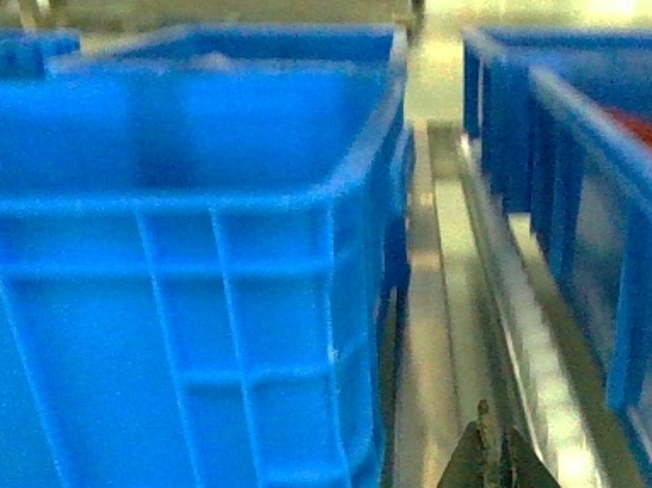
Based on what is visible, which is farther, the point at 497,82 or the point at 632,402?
the point at 497,82

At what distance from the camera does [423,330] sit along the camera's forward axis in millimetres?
500

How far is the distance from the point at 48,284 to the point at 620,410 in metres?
0.323

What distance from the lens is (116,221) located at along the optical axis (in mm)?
266

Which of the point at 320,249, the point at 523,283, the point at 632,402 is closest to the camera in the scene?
the point at 320,249

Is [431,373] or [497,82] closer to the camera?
[431,373]

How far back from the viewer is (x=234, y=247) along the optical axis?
0.862 feet

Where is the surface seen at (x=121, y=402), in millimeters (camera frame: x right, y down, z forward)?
(-87, 69, 303)

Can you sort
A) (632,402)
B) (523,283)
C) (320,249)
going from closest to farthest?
(320,249) < (632,402) < (523,283)

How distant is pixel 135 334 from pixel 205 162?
0.341 m

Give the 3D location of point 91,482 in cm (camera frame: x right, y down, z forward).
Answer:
(-10.8, 11.1, 32.5)

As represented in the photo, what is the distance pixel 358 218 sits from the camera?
11.02 inches

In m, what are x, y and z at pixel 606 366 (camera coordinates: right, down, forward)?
(0.191, 0.084, 0.444)

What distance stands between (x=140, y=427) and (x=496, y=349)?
0.313 metres

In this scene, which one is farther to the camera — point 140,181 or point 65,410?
point 140,181

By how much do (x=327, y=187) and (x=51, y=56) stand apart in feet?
2.980

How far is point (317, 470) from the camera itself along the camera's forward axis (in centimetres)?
30.3

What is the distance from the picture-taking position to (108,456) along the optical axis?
1.039 feet

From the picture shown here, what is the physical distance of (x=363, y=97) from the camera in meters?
0.557

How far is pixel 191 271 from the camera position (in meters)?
0.266

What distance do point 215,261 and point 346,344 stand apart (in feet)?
0.224

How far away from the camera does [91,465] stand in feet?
1.051

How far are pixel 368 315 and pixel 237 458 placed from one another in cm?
8.6
